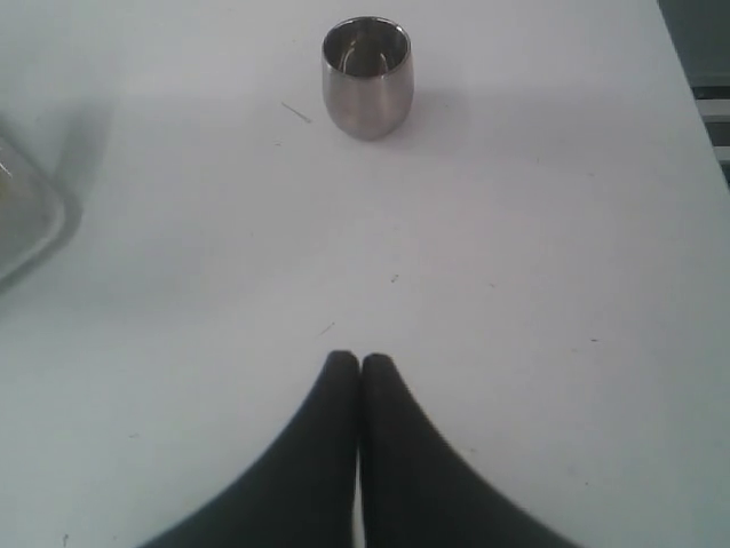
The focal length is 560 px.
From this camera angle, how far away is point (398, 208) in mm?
440

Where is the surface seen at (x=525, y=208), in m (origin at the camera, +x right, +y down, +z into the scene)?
(0.123, -0.050, 0.431)

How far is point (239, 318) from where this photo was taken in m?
0.409

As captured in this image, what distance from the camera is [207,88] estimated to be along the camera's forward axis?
518 mm

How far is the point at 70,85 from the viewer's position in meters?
0.534

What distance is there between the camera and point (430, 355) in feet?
1.263

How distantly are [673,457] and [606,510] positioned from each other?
0.053 metres

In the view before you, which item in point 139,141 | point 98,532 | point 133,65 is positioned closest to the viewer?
point 98,532

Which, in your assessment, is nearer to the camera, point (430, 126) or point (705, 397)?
point (705, 397)

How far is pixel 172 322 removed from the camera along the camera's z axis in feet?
1.353

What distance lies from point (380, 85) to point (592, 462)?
289 millimetres

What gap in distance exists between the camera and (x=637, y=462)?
1.133 ft

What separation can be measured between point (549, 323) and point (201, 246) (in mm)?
264

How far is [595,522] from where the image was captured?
0.333 meters

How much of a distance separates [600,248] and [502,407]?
140 millimetres

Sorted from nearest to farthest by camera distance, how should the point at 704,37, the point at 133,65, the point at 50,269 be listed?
the point at 50,269, the point at 133,65, the point at 704,37

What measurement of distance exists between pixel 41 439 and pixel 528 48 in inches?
19.53

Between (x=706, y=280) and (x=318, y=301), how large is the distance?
0.270 meters

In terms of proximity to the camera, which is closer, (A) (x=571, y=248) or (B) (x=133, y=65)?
(A) (x=571, y=248)

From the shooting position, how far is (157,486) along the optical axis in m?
0.362

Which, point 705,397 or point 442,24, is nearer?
point 705,397

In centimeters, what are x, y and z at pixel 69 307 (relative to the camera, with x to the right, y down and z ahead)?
(-22.0, 2.4, 42.5)

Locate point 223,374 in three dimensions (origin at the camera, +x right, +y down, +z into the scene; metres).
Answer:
(-0.097, 0.069, 0.391)
